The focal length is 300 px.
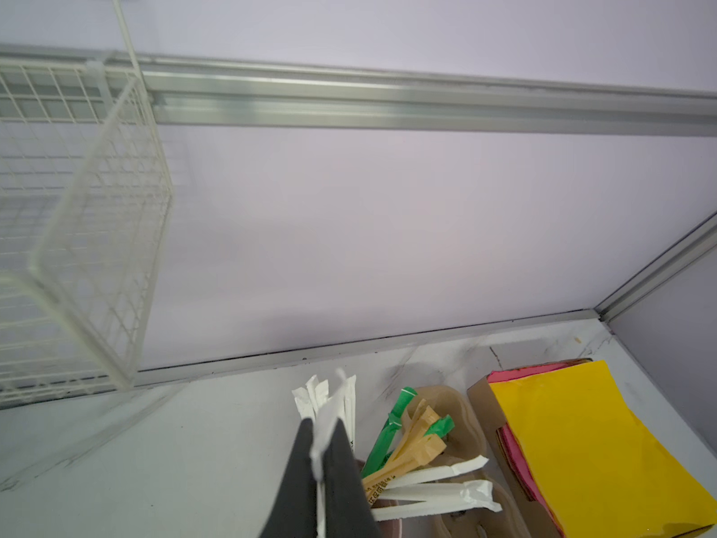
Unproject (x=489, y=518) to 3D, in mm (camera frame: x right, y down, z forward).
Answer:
(155, 282, 392)

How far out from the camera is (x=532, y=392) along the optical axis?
0.493 meters

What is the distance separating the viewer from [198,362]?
0.460 metres

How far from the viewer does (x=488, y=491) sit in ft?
0.828

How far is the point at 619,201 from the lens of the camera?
45.9 cm

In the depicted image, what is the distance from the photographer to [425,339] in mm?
571

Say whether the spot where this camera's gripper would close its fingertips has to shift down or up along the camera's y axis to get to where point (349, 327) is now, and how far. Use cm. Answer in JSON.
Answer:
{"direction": "down", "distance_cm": 4.0}

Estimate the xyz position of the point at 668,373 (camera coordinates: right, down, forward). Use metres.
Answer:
(0.585, 0.186, 0.660)

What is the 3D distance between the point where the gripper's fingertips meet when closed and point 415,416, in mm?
204

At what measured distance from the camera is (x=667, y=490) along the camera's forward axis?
17.63 inches

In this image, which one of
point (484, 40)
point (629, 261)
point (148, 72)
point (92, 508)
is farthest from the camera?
point (629, 261)

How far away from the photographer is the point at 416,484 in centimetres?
28.6

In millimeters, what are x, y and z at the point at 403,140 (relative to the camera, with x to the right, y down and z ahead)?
(39, -110, 282)

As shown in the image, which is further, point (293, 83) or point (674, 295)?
point (674, 295)

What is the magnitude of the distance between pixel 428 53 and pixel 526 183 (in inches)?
8.03

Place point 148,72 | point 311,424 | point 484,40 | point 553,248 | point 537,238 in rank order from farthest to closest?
point 553,248
point 537,238
point 484,40
point 148,72
point 311,424

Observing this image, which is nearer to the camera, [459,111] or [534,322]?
[459,111]

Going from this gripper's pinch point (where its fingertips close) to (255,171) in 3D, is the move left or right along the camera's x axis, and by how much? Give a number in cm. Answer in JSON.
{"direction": "left", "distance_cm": 8.0}

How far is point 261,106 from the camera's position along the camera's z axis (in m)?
0.208

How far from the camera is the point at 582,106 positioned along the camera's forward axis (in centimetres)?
30.1

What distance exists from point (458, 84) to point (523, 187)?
17.3 centimetres

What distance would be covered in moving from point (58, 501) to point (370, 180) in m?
0.495

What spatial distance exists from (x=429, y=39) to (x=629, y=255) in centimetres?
56.8

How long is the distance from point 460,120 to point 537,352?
0.489m

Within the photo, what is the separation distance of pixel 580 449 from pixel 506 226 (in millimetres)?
306

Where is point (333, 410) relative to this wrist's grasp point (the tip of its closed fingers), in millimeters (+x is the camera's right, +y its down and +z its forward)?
(4, -9, 1)

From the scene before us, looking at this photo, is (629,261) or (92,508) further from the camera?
(629,261)
